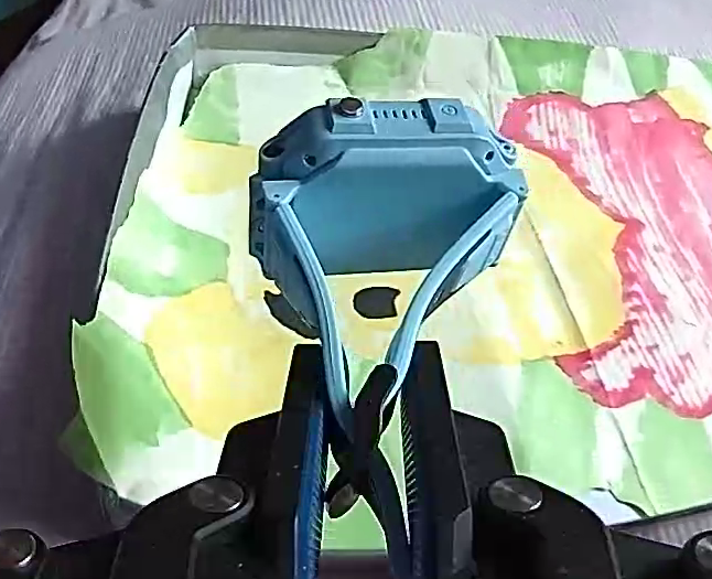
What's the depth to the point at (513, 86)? 33.1 cm from the camera.
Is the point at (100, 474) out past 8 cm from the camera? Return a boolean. true
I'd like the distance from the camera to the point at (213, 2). 41.3 cm from the camera.
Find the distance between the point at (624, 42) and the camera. It's about 37.8 cm away.
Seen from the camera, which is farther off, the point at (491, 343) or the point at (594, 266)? The point at (594, 266) is further.
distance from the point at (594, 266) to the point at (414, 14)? Straight line: 20.2 cm.
